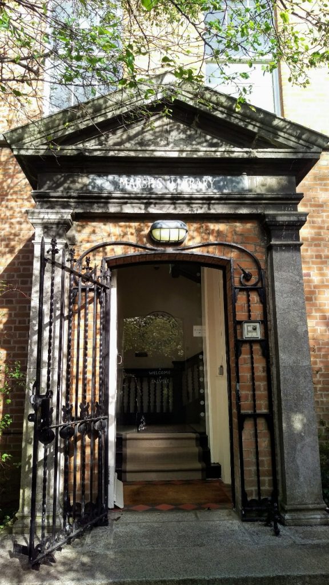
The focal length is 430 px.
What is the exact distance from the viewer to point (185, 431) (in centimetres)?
668

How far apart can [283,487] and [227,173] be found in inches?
123

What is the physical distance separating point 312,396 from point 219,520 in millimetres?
1469

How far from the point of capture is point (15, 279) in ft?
18.0

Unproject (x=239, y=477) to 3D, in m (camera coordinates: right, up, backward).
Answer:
(0.72, -1.78, -4.11)

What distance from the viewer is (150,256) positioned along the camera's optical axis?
442 centimetres

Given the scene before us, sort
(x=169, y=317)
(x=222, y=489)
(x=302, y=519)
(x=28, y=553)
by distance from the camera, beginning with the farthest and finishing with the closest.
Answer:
(x=169, y=317), (x=222, y=489), (x=302, y=519), (x=28, y=553)

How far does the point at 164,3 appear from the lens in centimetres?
452

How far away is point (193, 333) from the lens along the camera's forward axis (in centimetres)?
908

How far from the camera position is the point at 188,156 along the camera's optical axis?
171 inches

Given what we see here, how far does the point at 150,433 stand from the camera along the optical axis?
632 centimetres

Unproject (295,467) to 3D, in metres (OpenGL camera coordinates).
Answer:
(1.22, -1.63, -3.95)

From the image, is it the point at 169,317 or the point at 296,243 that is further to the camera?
the point at 169,317

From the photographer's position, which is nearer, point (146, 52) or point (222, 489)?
point (146, 52)

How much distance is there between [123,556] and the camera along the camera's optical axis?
3.28 m

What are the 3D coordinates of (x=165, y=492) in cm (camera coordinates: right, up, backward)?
(1, -237, -504)

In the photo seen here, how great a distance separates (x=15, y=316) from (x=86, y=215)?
6.03 feet

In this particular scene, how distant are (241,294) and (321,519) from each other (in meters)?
2.18

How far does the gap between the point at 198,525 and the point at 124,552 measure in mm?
843

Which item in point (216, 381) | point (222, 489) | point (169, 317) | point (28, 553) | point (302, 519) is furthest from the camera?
point (169, 317)

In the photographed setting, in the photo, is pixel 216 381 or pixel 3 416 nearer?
pixel 3 416

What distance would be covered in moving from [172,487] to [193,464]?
651 millimetres

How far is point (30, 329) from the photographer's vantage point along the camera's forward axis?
407 cm
